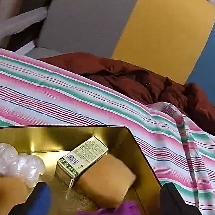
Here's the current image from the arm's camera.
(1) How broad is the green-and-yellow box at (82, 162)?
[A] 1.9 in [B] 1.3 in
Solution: [B] 1.3 in
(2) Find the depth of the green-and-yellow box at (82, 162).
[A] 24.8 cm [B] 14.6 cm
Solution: [A] 24.8 cm
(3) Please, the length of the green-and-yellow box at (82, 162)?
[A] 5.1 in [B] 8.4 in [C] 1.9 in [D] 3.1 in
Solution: [D] 3.1 in
